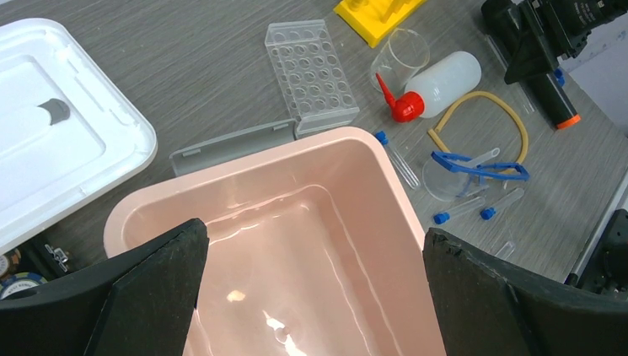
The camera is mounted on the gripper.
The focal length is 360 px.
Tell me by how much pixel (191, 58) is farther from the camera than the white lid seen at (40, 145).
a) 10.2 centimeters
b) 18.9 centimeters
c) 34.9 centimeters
a
